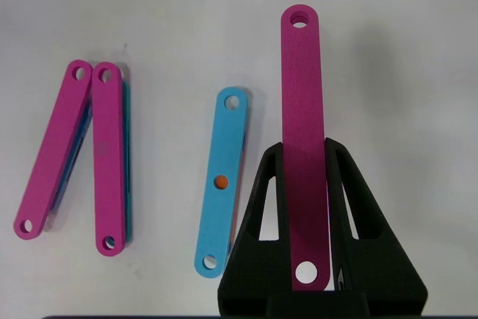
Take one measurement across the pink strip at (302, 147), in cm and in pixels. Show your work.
Actual size ≈ 1.8 cm
Edges: (283, 148), (324, 146)
Size in the image = √((324 − 283)² + (148 − 146)²) = 41 px
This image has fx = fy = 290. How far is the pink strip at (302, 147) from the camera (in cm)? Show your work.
Depth = focal length × actual size / size in the image = 290 × 1.8 / 41 = 12.7 cm
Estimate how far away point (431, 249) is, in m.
0.173
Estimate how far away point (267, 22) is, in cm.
19.0
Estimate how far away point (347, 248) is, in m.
0.083
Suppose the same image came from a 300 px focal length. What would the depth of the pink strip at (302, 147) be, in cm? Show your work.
Depth = focal length × actual size / size in the image = 300 × 1.8 / 41 = 13.2 cm
